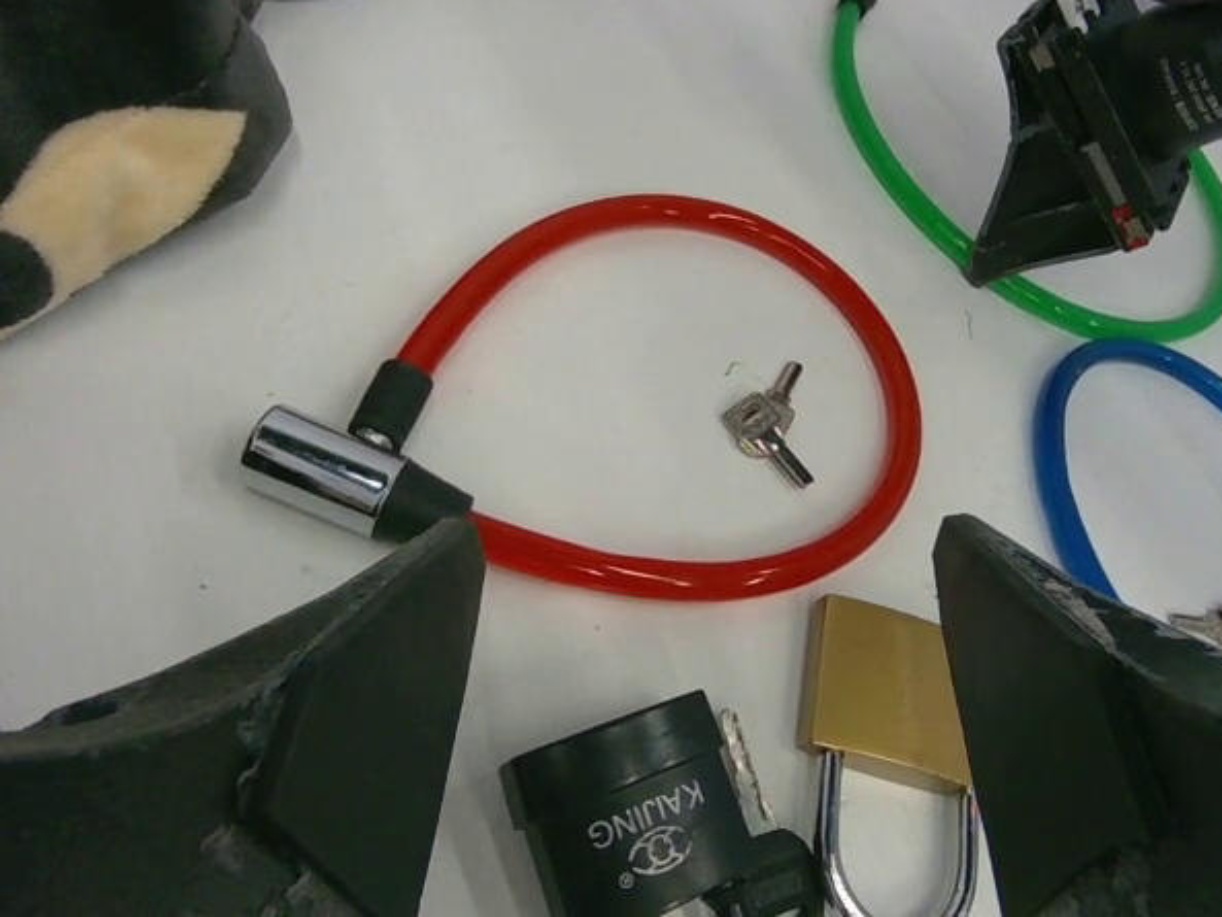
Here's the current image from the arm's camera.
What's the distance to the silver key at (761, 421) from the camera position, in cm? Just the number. 33.0
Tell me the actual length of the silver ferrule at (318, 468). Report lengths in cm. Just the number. 3.9
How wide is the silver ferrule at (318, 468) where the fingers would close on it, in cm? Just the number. 2.3
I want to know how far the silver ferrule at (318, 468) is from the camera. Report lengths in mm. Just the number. 239
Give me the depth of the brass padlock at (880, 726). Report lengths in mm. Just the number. 271
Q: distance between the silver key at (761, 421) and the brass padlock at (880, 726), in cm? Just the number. 11.6
